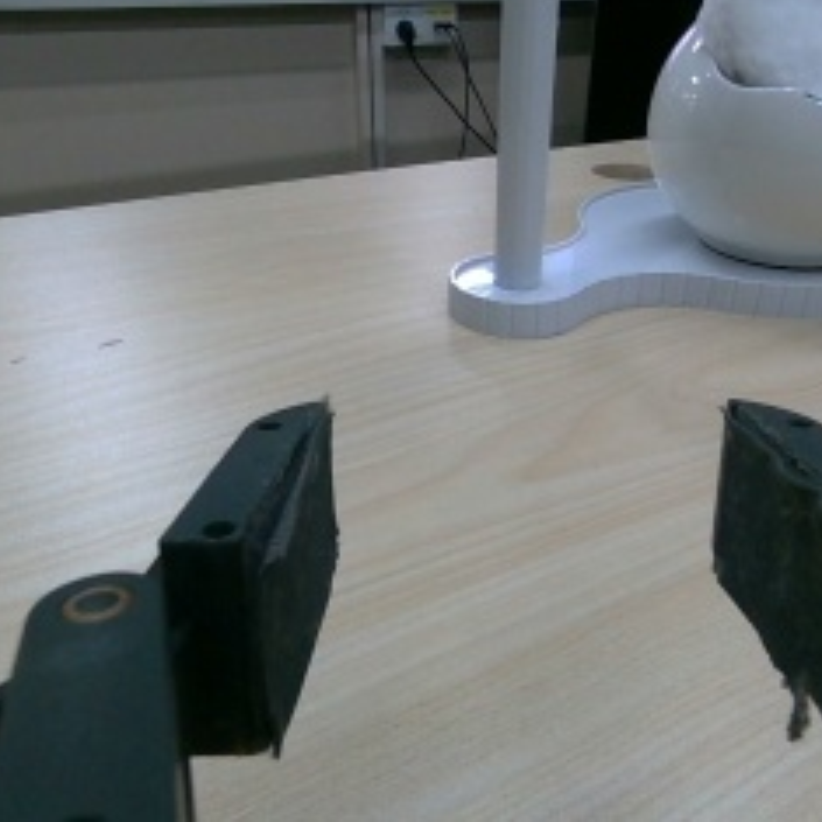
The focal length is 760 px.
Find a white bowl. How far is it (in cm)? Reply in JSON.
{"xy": [792, 194], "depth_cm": 30.1}
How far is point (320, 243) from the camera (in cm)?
39.3
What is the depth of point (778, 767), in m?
0.14
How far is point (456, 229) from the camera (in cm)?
42.1
